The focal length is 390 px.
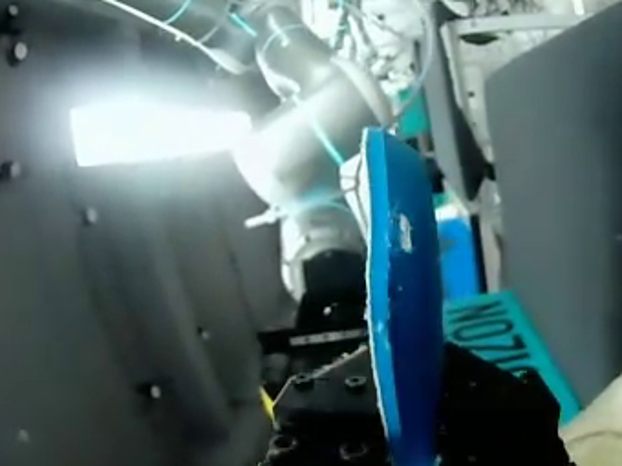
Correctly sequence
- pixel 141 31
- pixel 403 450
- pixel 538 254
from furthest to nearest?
pixel 141 31, pixel 538 254, pixel 403 450

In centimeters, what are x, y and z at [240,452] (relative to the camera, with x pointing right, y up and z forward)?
(-78.3, -201.0, 316.7)

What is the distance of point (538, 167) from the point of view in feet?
1.254

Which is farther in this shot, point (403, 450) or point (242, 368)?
point (242, 368)

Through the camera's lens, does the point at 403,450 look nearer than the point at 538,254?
Yes

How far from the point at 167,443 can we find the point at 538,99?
339.7 centimetres

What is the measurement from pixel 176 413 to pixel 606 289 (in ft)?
11.235

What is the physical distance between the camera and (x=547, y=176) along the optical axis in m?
0.356

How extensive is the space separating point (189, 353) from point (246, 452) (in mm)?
1039

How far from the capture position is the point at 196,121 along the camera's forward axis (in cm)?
263.5

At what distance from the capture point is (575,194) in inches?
11.38

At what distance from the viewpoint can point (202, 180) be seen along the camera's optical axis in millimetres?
3998

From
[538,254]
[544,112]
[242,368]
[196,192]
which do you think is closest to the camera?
[544,112]

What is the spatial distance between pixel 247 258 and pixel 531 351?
14.644ft

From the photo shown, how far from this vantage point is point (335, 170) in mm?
413

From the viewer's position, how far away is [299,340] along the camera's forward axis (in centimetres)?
29.1

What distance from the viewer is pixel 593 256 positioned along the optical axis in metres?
0.268

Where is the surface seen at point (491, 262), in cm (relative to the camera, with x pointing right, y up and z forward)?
(66.8, -11.7, 133.1)

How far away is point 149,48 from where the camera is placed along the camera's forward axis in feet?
9.899

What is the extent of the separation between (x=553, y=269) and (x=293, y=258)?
0.985ft

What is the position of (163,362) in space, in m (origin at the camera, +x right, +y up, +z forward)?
(-1.293, -1.067, 2.970)

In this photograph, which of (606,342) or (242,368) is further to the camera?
(242,368)

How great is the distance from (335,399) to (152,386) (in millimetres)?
3229
